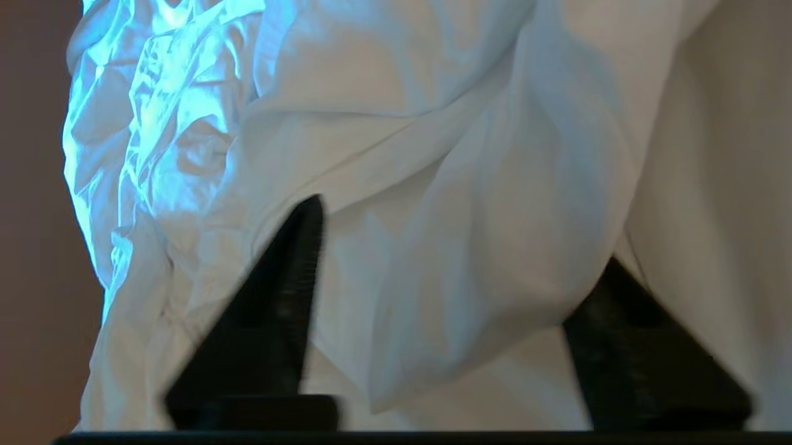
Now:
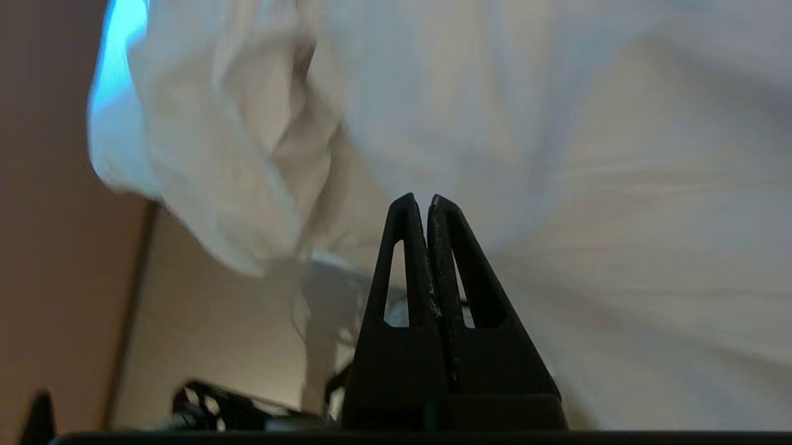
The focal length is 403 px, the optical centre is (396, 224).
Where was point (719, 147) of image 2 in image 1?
out of view
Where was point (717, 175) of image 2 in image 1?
out of view
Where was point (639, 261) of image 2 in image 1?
out of view
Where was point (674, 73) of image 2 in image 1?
out of view
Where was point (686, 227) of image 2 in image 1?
out of view
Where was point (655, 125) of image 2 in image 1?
out of view
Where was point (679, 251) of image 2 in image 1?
out of view
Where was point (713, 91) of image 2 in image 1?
out of view
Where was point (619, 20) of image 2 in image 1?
out of view
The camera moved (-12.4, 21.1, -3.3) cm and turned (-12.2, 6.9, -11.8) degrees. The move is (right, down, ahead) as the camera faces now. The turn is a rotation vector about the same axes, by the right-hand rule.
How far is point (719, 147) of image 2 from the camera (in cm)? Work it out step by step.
In image 1: out of view, so can't triangulate
Depth ≈ 26.3 cm
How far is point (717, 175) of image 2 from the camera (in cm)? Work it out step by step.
In image 1: out of view, so can't triangulate
Depth ≈ 26.3 cm
